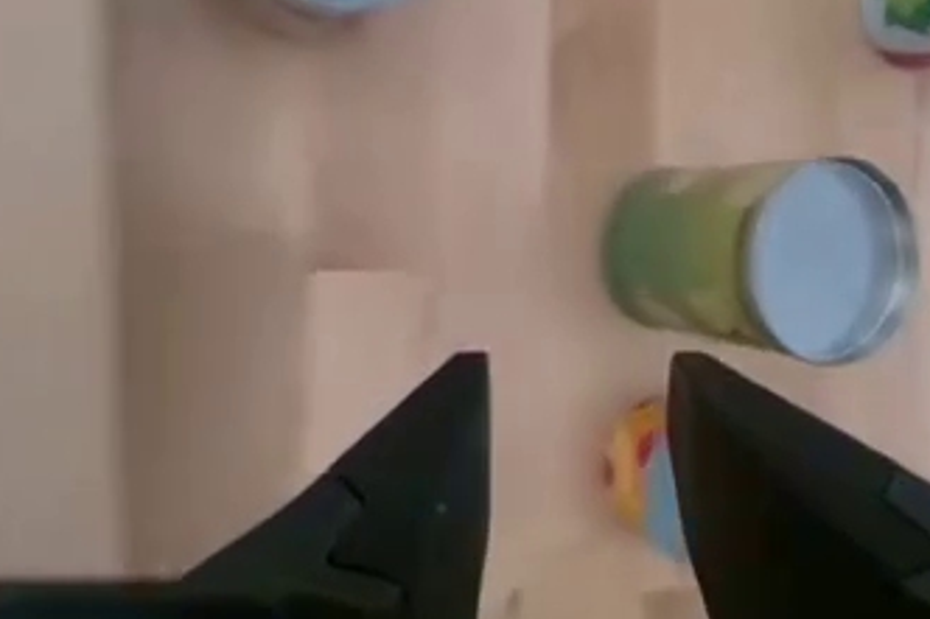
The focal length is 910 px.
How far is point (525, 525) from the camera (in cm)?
35.0
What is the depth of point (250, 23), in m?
0.310
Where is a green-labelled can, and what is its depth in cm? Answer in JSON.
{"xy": [760, 256], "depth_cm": 27.6}
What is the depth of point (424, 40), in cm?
33.3
